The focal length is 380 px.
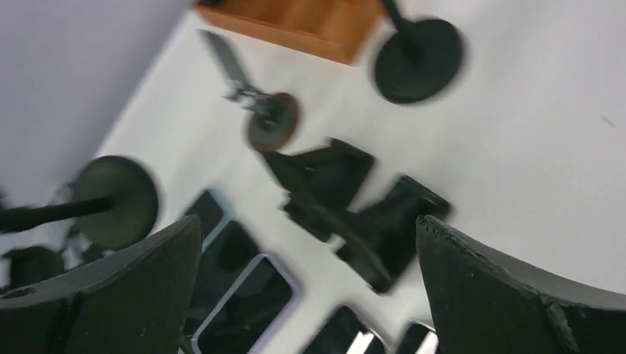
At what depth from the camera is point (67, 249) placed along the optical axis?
671mm

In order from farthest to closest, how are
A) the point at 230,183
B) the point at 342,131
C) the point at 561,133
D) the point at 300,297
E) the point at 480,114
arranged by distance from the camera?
the point at 230,183
the point at 342,131
the point at 300,297
the point at 480,114
the point at 561,133

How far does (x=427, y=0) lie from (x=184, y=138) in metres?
0.417

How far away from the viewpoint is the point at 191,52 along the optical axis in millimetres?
694

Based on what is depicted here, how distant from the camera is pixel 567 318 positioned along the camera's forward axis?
0.200 ft

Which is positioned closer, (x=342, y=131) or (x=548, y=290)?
(x=548, y=290)

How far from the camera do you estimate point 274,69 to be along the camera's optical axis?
0.567 metres

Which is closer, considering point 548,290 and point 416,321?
point 548,290

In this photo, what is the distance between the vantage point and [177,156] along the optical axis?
0.611 m

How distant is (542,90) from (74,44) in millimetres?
749

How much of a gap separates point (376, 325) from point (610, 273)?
201 mm

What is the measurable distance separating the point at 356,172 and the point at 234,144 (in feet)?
0.708

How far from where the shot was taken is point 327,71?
1.685 feet

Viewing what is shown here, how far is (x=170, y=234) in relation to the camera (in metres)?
0.117

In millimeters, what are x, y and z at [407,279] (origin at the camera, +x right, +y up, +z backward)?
(93, -101, -370)

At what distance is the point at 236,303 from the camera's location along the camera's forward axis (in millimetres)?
449

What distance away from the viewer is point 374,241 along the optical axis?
1.004 feet

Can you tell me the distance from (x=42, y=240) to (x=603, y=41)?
927 mm

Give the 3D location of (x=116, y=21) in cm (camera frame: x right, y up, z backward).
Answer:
(-37.6, 29.9, -71.3)

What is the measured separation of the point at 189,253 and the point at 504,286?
0.099m

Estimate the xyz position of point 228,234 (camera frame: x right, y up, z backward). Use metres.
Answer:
(-0.111, -0.075, -0.490)

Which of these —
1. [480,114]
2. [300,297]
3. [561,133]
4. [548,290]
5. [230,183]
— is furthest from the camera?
[230,183]

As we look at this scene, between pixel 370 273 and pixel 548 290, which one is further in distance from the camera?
pixel 370 273
